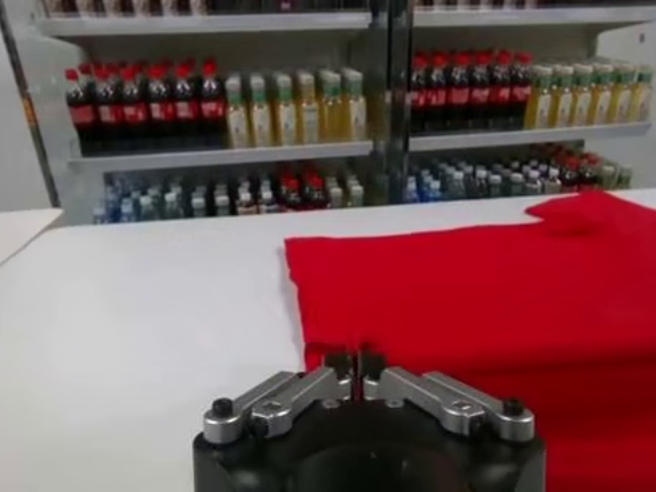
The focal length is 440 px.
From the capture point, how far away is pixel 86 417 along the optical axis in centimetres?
26.9

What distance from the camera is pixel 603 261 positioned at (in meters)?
0.425

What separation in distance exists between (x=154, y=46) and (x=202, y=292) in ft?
4.396

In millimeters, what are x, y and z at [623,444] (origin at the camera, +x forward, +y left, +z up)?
(239, -162, -109)

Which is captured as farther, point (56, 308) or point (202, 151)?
point (202, 151)

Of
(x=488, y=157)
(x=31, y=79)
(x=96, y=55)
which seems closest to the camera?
(x=31, y=79)

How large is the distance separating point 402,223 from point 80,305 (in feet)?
1.164

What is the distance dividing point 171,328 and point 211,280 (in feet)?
0.260

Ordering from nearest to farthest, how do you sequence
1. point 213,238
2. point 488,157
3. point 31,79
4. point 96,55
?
point 213,238 < point 31,79 < point 96,55 < point 488,157

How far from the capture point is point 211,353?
323 millimetres

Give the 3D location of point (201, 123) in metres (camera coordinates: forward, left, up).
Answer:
(1.291, 0.372, 0.357)

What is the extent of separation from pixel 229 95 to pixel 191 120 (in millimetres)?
131

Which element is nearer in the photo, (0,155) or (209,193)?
(209,193)

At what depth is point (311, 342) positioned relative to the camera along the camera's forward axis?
0.304 meters

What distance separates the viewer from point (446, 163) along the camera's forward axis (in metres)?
1.626

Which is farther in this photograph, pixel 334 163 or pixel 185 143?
pixel 334 163

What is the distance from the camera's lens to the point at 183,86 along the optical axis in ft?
4.092

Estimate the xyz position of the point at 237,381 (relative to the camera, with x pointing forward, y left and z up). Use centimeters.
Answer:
(29.6, 6.2, -9.2)

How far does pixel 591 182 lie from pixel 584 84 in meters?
0.337

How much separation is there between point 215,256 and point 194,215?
958 millimetres

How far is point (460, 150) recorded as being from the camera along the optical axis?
5.472ft

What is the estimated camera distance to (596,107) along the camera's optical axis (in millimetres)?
1471

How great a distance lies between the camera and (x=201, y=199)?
137.6 centimetres
